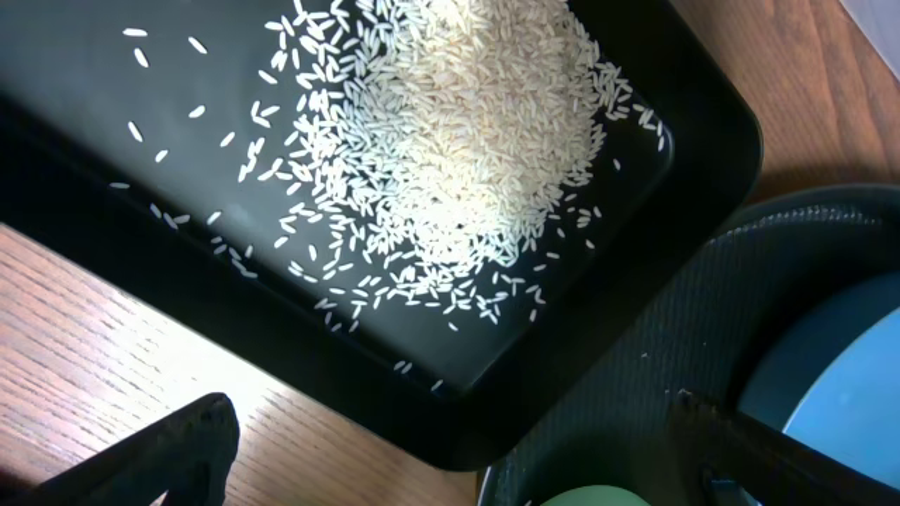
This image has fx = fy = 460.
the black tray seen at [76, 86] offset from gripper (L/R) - left by 5.2 inches
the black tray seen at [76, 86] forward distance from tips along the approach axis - 3.8 inches
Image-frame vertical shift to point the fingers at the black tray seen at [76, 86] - up
